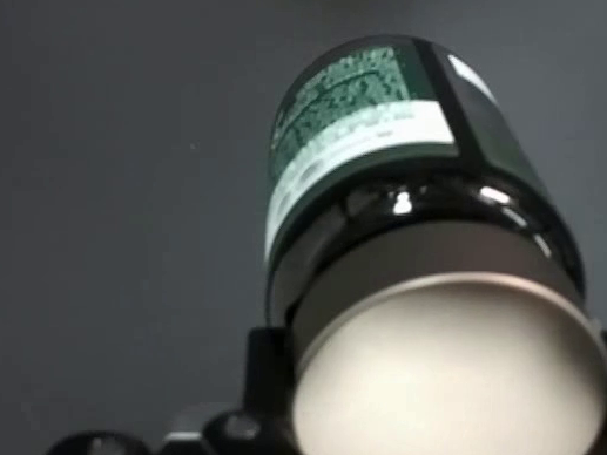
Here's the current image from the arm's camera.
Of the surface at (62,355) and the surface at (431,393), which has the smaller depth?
the surface at (431,393)

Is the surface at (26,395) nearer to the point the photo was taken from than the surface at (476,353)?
no

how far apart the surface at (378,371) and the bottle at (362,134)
0.057 meters

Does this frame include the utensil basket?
no

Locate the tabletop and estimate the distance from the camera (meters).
(15,151), 0.422 meters

